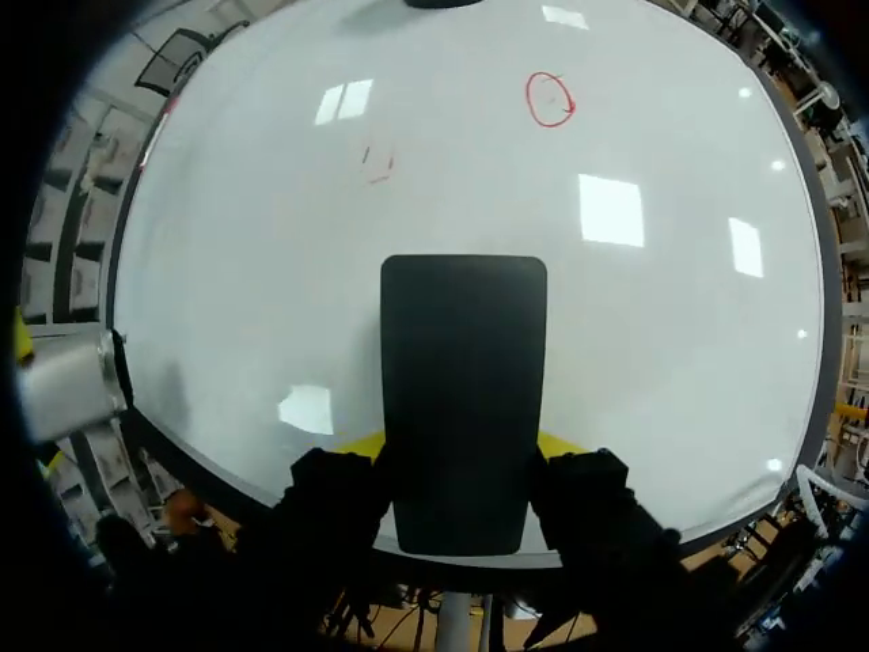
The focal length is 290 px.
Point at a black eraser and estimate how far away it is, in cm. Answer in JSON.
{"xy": [462, 341], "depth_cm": 8.0}
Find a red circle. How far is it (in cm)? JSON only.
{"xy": [550, 99], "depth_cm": 12.6}
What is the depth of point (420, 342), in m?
0.080
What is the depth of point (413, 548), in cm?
8.8
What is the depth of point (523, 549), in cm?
13.5
